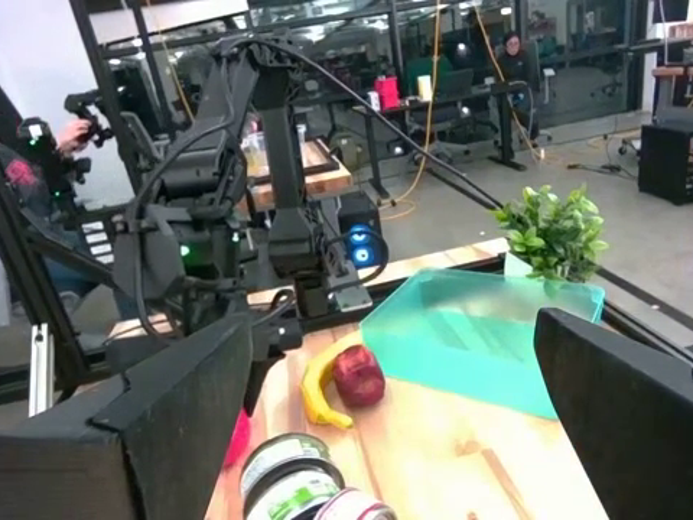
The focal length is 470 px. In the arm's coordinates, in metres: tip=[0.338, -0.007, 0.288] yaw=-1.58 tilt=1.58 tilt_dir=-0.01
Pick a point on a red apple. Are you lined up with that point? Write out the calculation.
Red apple: pixel (357, 370)
Spot straight below the gripper: below the picture
Error right in the picture ≈ -0.062 m
Error up in the picture ≈ 0.351 m
Picture right, in the arm's axes = (cos(yaw), sin(yaw)) = (cos(-1.58), sin(-1.58)) = (-0.009, -1.000)
Picture up, in the arm's axes = (-sin(yaw), cos(yaw)) = (1.000, -0.009)
Move = error right × picture right + error up × picture up = -0.062 × (-0.009, -1.000) + 0.351 × (1.000, -0.009) = (0.352, 0.059) m
Goal = tip + move = (0.338, -0.007) + (0.352, 0.059) = (0.690, 0.052) m
Length of the move = √(0.352² + 0.059²) = 0.357 m
Lined up (within 0.02 m)? 0.357 ≥ 0.02, so no
